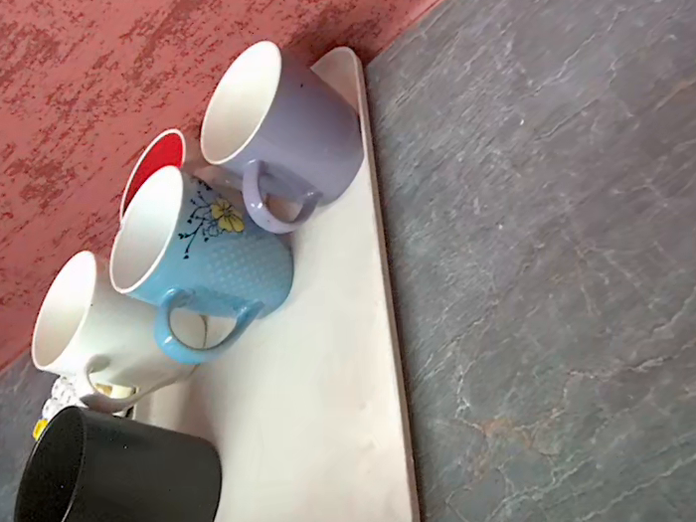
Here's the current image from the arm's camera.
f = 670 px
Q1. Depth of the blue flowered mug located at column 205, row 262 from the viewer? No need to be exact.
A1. 0.43 m

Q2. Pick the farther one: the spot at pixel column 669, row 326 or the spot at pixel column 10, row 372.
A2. The spot at pixel column 10, row 372

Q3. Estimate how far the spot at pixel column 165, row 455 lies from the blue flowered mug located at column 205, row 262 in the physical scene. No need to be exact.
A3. 0.12 m

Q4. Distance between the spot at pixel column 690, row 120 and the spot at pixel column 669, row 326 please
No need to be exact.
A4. 0.10 m

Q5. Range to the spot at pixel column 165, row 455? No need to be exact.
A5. 0.45 m

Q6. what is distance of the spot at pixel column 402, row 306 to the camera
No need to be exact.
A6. 0.41 m

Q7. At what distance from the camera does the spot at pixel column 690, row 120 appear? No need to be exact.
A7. 0.30 m

